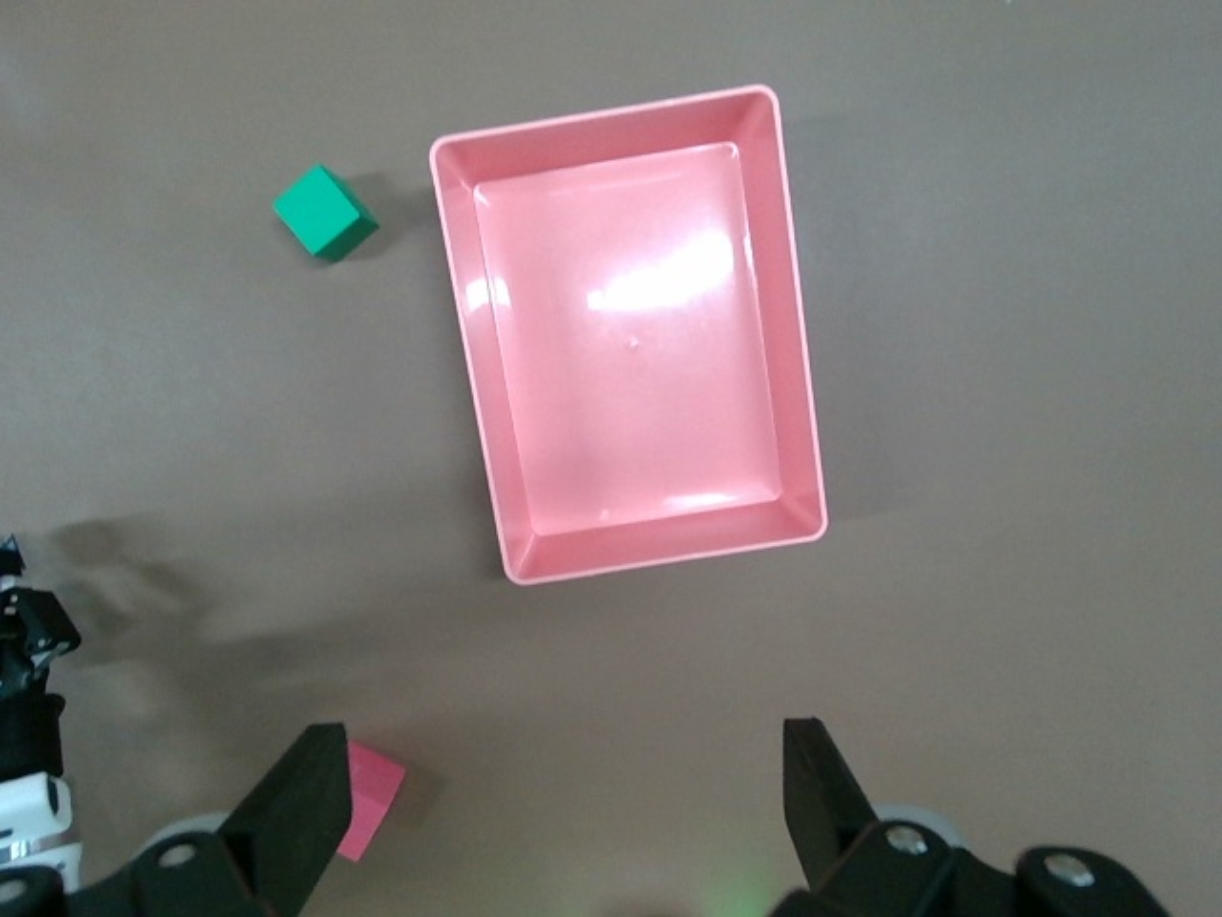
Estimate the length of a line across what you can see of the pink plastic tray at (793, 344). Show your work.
Real size: about 32.3 cm
Edges: (600, 112), (671, 562)
Size in pixels = sqrt((671 - 600)^2 + (562 - 112)^2) = 456 px
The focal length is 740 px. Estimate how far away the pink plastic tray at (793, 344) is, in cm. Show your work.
Distance = focal length * real size / size in pixels = 740 * 32.3 / 456 = 52.4 cm
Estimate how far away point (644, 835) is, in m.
0.688
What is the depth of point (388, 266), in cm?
60.6
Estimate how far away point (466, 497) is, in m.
0.637
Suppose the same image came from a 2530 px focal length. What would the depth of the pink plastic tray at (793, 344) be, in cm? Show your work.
Distance = focal length * real size / size in pixels = 2530 * 32.3 / 456 = 179.2 cm
